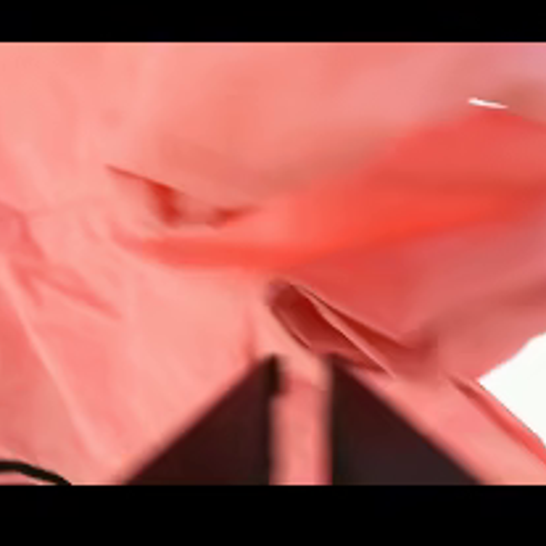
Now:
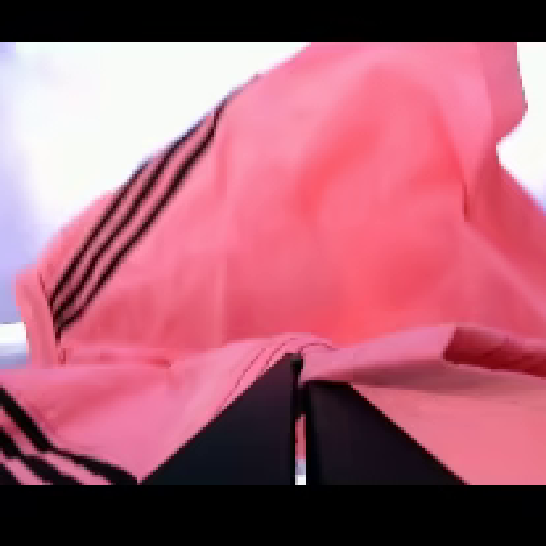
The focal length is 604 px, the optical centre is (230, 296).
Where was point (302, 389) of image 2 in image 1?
on the gripper
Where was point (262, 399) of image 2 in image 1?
on the gripper
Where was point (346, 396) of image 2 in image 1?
on the gripper
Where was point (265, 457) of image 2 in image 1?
on the gripper
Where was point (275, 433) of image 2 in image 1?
on the gripper
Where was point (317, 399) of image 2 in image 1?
on the gripper
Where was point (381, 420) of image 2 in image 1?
on the gripper
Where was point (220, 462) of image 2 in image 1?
on the gripper
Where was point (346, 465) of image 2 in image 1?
on the gripper
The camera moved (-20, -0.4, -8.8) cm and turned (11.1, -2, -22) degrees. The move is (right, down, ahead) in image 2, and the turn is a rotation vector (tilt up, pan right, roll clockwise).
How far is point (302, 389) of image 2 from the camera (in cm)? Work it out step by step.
Match in image 1: it moves with the camera, so can't triangulate
Depth by eye ≈ 14.7 cm
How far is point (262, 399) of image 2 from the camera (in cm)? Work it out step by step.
Match in image 1: it moves with the camera, so can't triangulate
Depth by eye ≈ 13.3 cm
